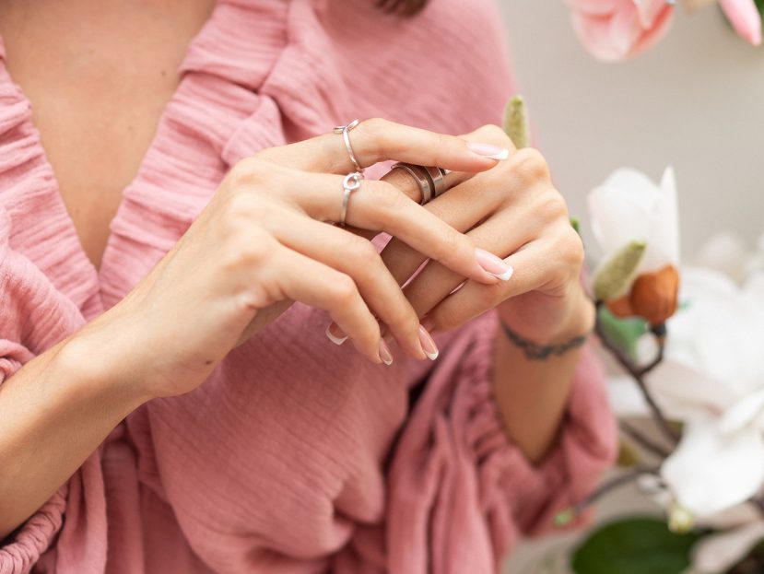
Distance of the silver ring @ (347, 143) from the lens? The camera is 41.6 cm from the silver ring @ (347, 143).
